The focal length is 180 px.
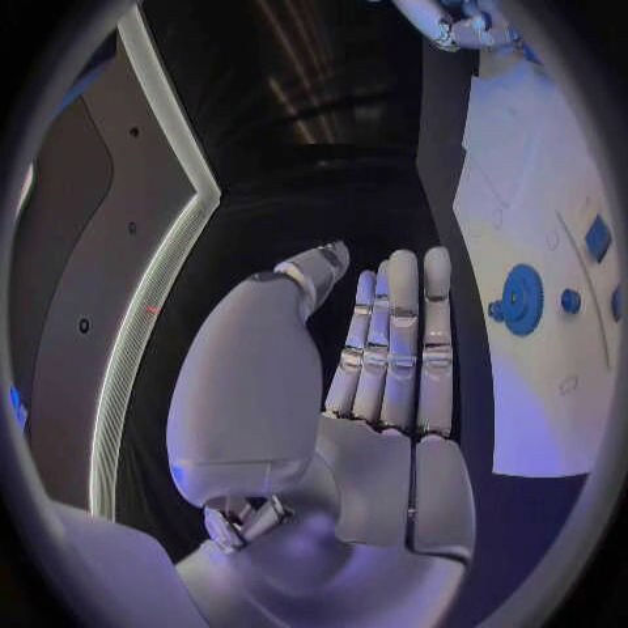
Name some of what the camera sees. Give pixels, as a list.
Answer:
- blue gear (522, 298)
- small peg (571, 301)

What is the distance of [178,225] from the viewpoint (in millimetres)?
1098

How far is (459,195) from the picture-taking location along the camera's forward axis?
10.38 inches

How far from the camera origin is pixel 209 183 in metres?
1.236
